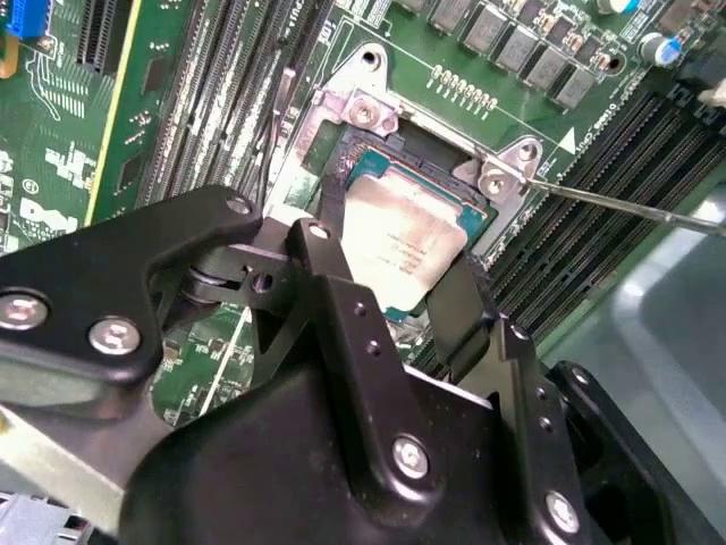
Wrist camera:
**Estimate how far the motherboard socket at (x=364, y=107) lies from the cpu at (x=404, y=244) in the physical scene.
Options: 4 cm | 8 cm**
4 cm

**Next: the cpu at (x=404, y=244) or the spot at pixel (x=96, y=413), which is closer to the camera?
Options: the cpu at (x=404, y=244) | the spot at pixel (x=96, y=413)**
the spot at pixel (x=96, y=413)

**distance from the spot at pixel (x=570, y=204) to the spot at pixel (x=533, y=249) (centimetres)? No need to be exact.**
2 cm.

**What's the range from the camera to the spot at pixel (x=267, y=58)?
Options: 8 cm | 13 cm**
13 cm

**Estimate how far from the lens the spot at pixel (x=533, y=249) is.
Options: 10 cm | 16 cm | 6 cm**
16 cm

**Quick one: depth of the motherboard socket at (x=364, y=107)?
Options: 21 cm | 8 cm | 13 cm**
13 cm

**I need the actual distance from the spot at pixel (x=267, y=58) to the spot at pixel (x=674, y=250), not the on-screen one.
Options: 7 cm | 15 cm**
15 cm

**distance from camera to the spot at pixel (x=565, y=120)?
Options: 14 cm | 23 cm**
14 cm

